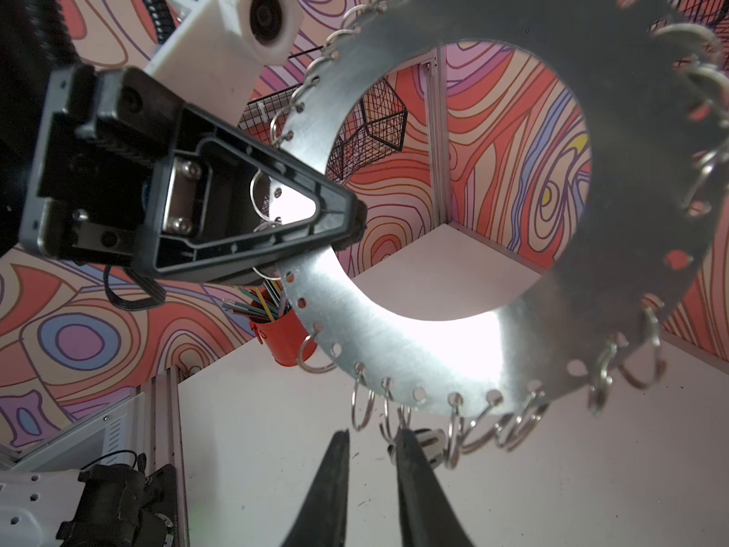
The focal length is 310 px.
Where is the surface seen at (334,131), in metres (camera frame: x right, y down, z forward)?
(-0.012, -0.053, 0.123)

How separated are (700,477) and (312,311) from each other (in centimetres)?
50.6

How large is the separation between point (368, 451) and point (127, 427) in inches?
17.47

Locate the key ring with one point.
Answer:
(356,405)

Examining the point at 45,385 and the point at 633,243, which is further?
the point at 45,385

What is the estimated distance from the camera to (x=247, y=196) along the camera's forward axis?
0.457 feet

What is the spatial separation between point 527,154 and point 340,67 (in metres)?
0.572

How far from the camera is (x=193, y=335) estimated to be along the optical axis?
643 mm

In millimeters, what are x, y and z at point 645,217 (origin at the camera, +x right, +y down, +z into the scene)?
(73, -14, 78)

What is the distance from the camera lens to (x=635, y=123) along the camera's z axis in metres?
0.080

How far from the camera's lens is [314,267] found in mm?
122

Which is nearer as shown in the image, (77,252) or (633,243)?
(633,243)

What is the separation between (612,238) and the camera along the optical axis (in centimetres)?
8.1

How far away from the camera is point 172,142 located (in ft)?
0.399

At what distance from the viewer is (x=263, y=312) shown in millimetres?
553

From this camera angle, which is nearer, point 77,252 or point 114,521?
point 77,252

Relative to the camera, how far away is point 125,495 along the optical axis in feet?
1.146

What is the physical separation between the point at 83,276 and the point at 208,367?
252mm
